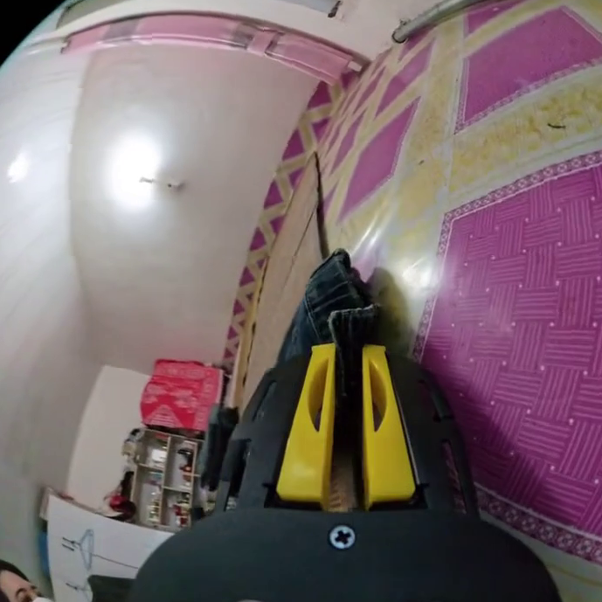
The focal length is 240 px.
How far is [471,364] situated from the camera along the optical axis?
0.104 metres

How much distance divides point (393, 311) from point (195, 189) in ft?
6.870

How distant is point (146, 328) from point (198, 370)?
34.55 inches

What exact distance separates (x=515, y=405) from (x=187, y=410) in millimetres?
3304

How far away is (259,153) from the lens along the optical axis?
1674 millimetres

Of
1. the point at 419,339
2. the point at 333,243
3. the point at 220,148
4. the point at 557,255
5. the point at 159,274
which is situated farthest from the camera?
the point at 159,274

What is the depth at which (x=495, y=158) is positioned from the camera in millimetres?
121

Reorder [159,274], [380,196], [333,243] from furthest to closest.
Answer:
[159,274] → [333,243] → [380,196]

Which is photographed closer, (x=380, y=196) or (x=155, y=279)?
(x=380, y=196)

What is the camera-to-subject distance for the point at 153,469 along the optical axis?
7.446 ft

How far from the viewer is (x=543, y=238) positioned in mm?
81

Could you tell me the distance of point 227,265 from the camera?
2.305 m

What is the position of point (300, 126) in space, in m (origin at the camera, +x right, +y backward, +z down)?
(-0.059, -1.516, -1.215)

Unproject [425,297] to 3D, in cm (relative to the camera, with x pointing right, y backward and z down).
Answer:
(8.6, -15.7, -0.5)

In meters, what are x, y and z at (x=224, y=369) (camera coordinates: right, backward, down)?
(-1.076, -3.266, 0.899)

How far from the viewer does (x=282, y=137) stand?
5.247 ft

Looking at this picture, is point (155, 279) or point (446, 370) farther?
point (155, 279)

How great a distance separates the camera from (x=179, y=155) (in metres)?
1.643

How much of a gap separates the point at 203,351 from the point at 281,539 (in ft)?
10.991

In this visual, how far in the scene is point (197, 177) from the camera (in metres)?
1.772

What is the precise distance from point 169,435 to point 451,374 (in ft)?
11.412

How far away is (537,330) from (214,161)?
2095 millimetres
